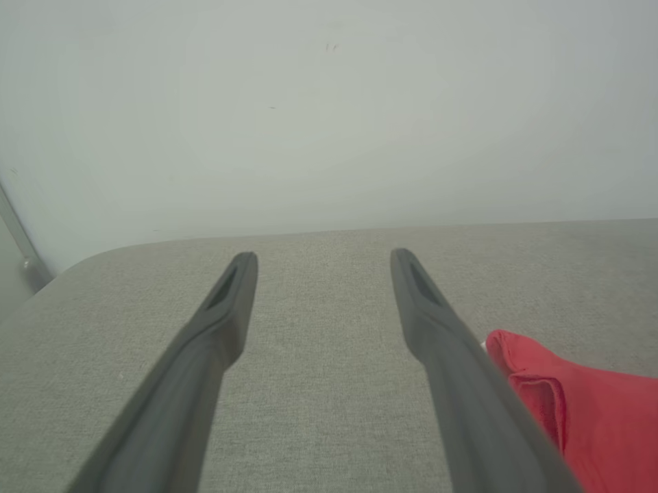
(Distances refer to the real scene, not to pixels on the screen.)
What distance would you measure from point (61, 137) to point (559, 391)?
2.661 ft

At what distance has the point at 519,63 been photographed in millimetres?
544

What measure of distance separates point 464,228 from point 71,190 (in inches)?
29.09

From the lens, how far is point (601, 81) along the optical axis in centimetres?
55.5

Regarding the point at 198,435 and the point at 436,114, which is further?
the point at 436,114

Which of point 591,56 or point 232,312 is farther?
point 591,56

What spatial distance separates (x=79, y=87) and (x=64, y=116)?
0.06m

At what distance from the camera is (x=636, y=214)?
2.244 feet

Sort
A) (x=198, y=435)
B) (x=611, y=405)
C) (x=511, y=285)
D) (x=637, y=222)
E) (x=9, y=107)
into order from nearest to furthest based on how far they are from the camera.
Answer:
1. (x=198, y=435)
2. (x=611, y=405)
3. (x=511, y=285)
4. (x=637, y=222)
5. (x=9, y=107)

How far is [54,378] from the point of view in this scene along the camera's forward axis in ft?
0.96

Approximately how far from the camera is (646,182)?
0.65 meters

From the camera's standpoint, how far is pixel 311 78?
561 millimetres

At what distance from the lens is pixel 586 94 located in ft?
1.86

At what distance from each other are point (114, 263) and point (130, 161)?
255mm

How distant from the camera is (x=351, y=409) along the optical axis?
246 millimetres

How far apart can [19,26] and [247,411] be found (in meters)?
0.71

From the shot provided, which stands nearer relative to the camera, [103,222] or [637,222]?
[637,222]

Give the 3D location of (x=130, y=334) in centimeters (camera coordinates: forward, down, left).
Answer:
(33.1, 8.5, 19.2)

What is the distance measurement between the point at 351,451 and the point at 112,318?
28.1 centimetres

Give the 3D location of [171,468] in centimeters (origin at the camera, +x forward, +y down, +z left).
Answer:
(5.6, 3.7, 2.6)

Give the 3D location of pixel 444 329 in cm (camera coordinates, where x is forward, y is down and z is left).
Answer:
(7.4, 1.8, -2.6)

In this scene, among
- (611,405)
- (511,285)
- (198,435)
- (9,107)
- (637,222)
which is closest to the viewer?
(198,435)

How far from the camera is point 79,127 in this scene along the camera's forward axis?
604 millimetres
